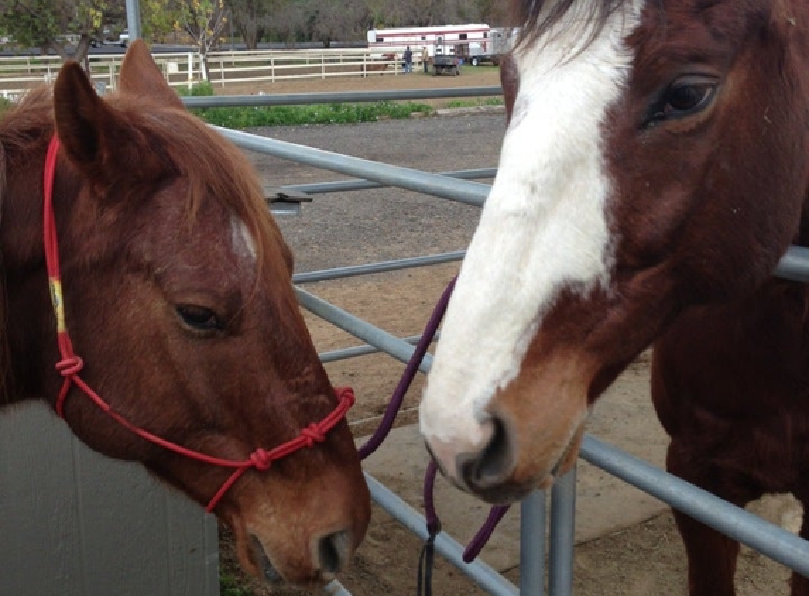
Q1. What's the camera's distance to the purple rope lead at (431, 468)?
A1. 1510 mm

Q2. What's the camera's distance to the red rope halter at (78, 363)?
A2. 1546 mm

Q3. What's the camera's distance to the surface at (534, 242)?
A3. 1279 mm

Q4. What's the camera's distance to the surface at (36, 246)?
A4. 1544 mm

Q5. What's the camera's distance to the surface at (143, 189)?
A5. 1549 mm

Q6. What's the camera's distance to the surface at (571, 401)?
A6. 1282 mm

